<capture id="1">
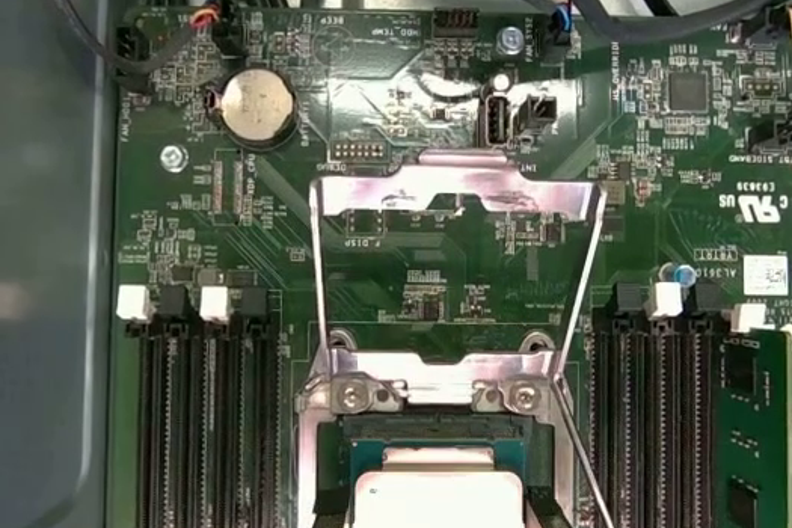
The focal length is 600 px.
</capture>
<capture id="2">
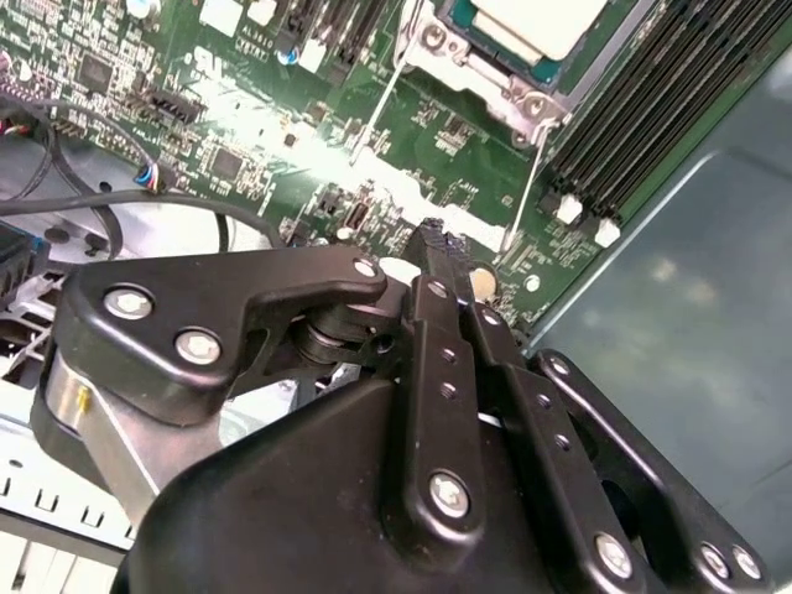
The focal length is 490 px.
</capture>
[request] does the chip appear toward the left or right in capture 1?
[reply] Right.
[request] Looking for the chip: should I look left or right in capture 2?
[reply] Left.
